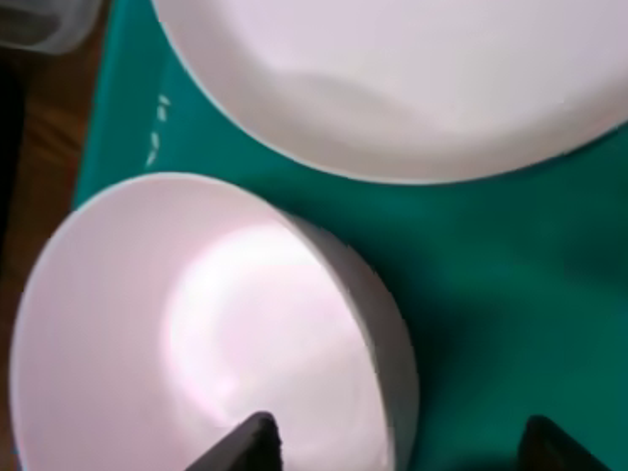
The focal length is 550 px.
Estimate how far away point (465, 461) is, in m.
0.157
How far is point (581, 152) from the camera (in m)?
0.143
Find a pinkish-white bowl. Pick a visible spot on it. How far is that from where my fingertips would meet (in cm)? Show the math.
Where the fingertips would meet: at (395, 443), depth ~ 9.5 cm
Pinkish-white bowl: at (200, 362), depth ~ 18.6 cm
Ahead = object depth - fingertip depth = 18.6 - 9.5 = 9.1 cm
Right of the fingertips ~ -6.7 cm
Down from the fingertips ~ 0.6 cm
Distance = sqrt(ahead**2 + right**2 + down**2) = sqrt(9.1**2 + (-6.7)**2 + 0.6**2) = 11.3 cm
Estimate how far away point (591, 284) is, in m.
0.143
